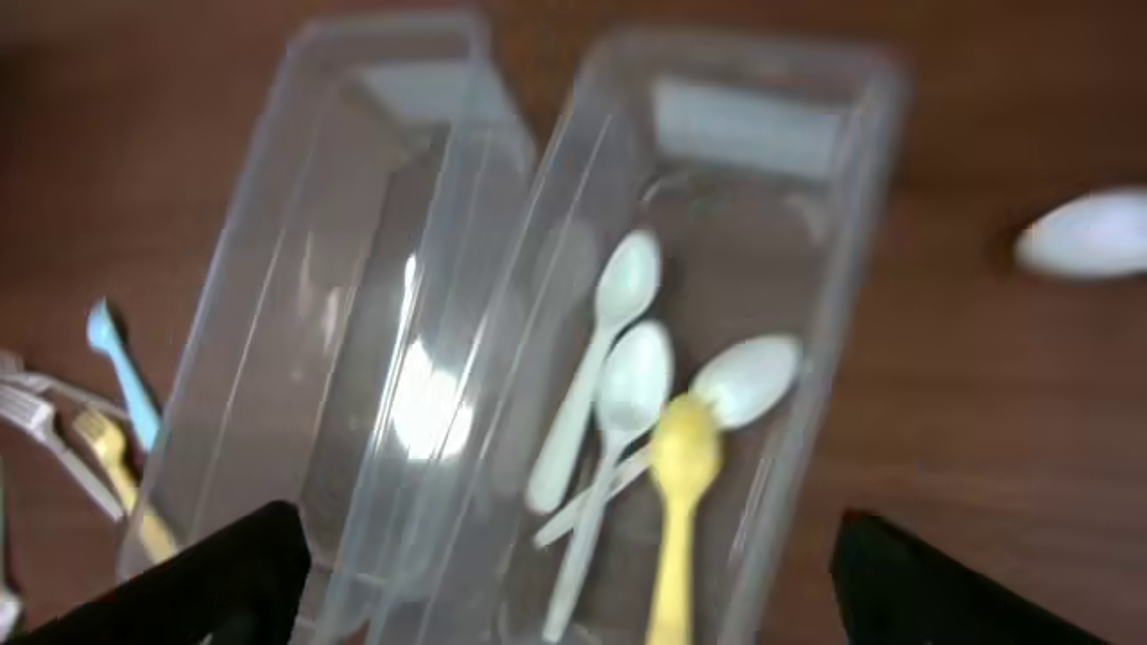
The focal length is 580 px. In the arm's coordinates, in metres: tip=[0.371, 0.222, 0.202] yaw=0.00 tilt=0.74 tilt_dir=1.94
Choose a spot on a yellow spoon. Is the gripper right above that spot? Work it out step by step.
Yellow spoon: at (678, 502)
Going straight down, the gripper lands at: (699, 492)
Gap right in the image: about -0.010 m
Gap up in the image: about -0.005 m
Image right, in the arm's axes = (cos(yaw), sin(yaw)) = (cos(0.00), sin(0.00)) = (1.000, 0.000)
Image up, in the arm's axes = (-sin(yaw), cos(yaw)) = (0.000, 1.000)
Move = gap right * image right + gap up * image up = -0.010 * (1.000, 0.000) + (-0.005) * (0.000, 1.000) = (-0.010, -0.005) m
New position = tip + move = (0.371, 0.222) + (-0.010, -0.005) = (0.361, 0.217) m
Distance to move = sqrt((-0.010)^2 + (-0.005)^2) = 0.011 m
Lined up (within 0.02 m)? 0.011 < 0.02, so yes
